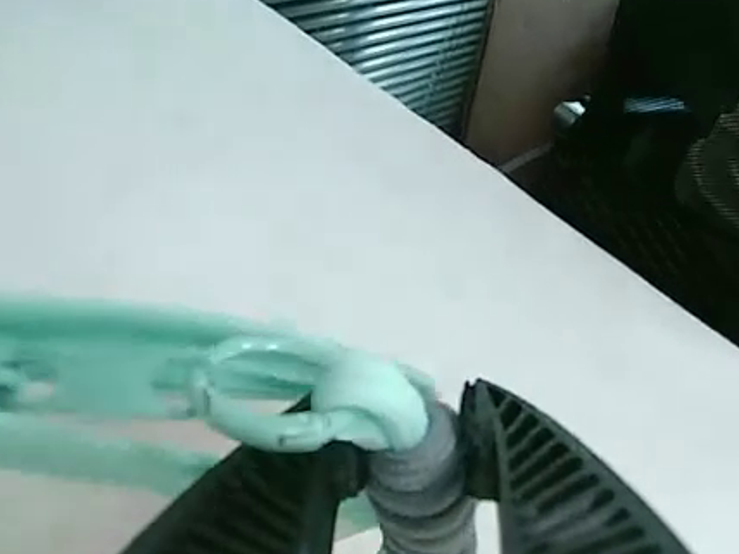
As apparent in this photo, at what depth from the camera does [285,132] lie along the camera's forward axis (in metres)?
0.494

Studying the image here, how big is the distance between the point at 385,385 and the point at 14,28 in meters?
0.482

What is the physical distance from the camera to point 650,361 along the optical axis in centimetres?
42.4

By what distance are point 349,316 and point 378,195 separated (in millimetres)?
101

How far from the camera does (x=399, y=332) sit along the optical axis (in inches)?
15.71

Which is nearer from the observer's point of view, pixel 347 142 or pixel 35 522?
pixel 35 522

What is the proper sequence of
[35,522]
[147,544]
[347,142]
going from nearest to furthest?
[147,544], [35,522], [347,142]

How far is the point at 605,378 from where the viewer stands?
40.8cm

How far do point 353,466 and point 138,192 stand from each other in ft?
1.133

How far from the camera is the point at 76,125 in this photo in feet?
1.495

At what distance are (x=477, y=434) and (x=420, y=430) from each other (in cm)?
1.0

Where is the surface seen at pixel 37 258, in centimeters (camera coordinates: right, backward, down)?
(-15.4, -38.4, -0.9)

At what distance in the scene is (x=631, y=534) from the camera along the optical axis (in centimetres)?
8.9

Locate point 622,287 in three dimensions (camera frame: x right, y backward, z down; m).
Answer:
(0.154, -0.462, 0.006)

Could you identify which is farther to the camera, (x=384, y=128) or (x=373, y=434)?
(x=384, y=128)

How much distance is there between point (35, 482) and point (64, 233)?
13.5 centimetres

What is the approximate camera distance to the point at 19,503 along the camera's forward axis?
0.990ft

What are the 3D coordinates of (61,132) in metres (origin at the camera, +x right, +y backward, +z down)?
(-0.168, -0.449, -0.080)

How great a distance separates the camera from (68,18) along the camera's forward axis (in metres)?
0.527

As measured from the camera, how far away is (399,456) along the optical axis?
11.9cm

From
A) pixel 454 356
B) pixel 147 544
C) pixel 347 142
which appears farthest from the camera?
pixel 347 142

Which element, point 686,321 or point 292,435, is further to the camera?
point 686,321

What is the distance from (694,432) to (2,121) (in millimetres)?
406
